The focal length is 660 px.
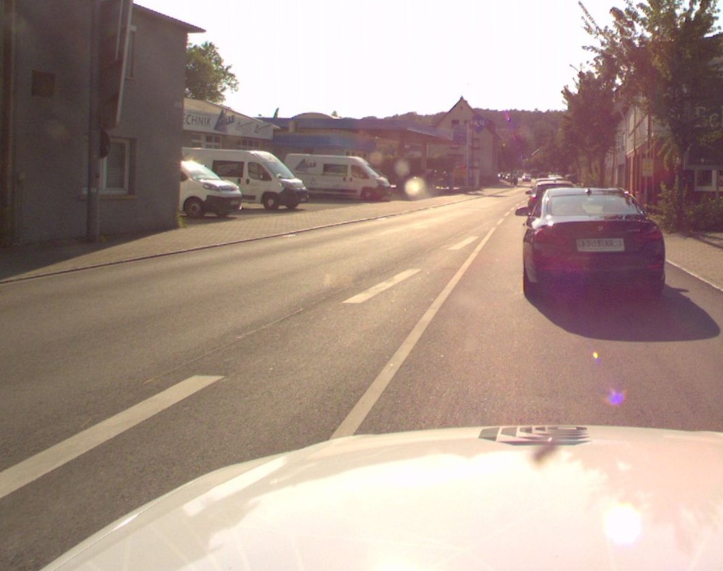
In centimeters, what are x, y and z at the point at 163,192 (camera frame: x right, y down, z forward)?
(-499, -255, 1929)

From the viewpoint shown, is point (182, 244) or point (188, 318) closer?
point (188, 318)

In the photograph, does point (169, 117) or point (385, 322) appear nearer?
point (385, 322)

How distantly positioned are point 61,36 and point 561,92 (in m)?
25.1

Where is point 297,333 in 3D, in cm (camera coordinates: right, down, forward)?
(-54, 44, 701)

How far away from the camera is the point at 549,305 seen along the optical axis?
7669 millimetres

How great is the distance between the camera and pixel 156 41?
719 inches

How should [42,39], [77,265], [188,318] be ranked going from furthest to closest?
[42,39], [77,265], [188,318]

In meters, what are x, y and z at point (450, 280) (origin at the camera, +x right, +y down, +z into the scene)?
(1.37, -0.06, 9.81)

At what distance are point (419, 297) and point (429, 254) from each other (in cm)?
496

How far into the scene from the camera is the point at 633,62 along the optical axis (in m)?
14.7

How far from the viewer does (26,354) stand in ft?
22.3

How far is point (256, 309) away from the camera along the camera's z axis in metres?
8.50

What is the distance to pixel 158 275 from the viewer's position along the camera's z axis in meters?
11.6

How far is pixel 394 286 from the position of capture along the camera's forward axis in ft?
31.7

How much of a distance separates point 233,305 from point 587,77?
95.0 ft

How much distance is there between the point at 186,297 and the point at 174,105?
447 inches

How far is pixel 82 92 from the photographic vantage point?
16.4 m

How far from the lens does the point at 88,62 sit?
53.8 ft

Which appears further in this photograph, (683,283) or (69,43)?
(69,43)

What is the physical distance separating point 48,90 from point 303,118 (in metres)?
35.0

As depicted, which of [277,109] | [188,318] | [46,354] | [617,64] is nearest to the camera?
[46,354]

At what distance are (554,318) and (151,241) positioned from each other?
1186 cm
